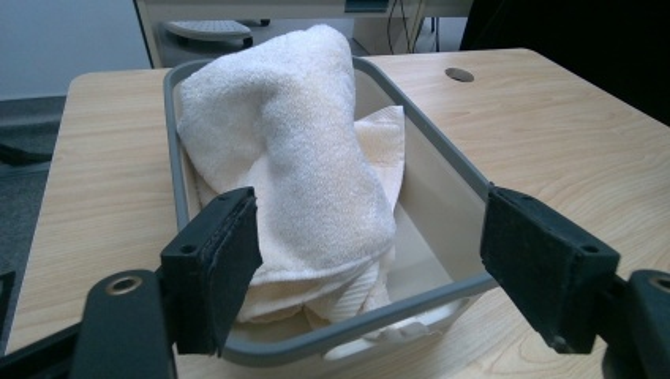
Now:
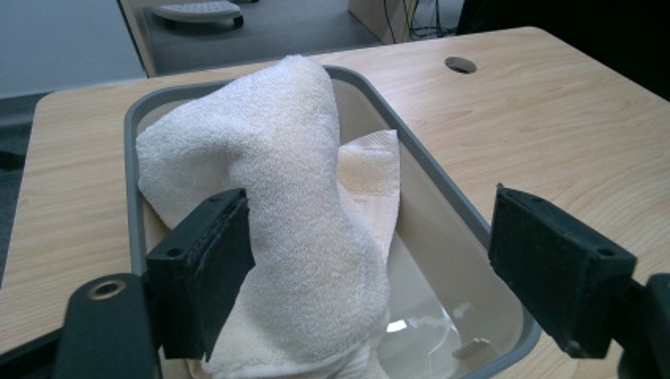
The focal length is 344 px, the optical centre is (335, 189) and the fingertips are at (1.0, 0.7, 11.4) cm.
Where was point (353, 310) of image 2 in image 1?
[366, 225]
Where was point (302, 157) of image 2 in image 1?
[328, 96]
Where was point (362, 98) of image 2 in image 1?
[372, 83]
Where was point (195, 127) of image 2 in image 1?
[237, 69]
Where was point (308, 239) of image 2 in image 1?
[331, 161]
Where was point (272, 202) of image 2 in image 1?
[300, 131]
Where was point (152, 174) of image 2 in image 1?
[193, 113]
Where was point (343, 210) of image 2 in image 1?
[359, 146]
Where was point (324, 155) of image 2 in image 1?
[345, 100]
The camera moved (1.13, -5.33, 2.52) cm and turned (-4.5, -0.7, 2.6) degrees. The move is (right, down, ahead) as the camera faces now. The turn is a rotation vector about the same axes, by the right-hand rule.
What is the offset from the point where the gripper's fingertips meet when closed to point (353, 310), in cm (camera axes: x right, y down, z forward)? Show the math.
Match in image 1: (366, 225)
Lens distortion: small
Corrected for the turn = (366, 225) rotated by (4.5, 0.7, -2.6) degrees = (371, 196)
Parallax in y = 196 − 310 = -114 px
Pixels from centre = 196 − 189 = 7 px
Depth = (focal length × move down − pixels from centre × move ahead) / parallax = (344 × (-5.33) − 7 × 2.52) / (-114) = (-1833.52 − 17.64) / (-114) = -1851.16 / (-114) = 16.2 cm
Right of the camera = (x − centre x) × depth / focal length = (353 − 335) × 16.2 / 344 = 0.8 cm
Down from the camera = (y − centre y) × depth / focal length = (310 − 189) × 16.2 / 344 = 5.7 cm
Offset = (right, down, depth) − fingertips = (0.8, 5.7, 16.2) − (1.0, 0.7, 11.4) = (-0.2, 5.0, 4.8) cm
Would closing now pinch that exact spot? no
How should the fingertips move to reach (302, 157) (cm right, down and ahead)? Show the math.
Match in image 1: (328, 96)
Lens distortion: small
Corrected for the turn = (328, 96) rotated by (4.5, 0.7, -2.6) degrees = (327, 67)
Parallax in y = 67 − 157 = -90 px
Pixels from centre = 67 − 189 = -122 px
Depth = (focal length × move down − pixels from centre × move ahead) / parallax = (344 × (-5.33) − (-122) × 2.52) / (-90) = (-1833.52 − (-307.44)) / (-90) = -1526.08 / (-90) = 17.0 cm
Right of the camera = (x − centre x) × depth / focal length = (302 − 335) × 17.0 / 344 = -1.6 cm
Down from the camera = (y − centre y) × depth / focal length = (157 − 189) × 17.0 / 344 = -1.6 cm
Offset = (right, down, depth) − fingertips = (-1.6, -1.6, 17.0) − (1.0, 0.7, 11.4) = (-2.6, -2.3, 5.6) cm
Would closing now pinch that exact spot? no
